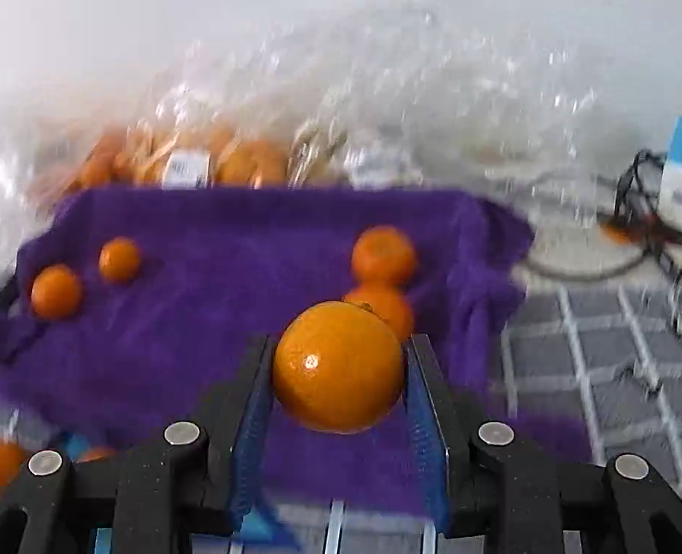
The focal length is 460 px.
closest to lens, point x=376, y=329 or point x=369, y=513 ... point x=376, y=329
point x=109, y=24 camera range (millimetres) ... 418
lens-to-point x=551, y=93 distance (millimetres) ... 328
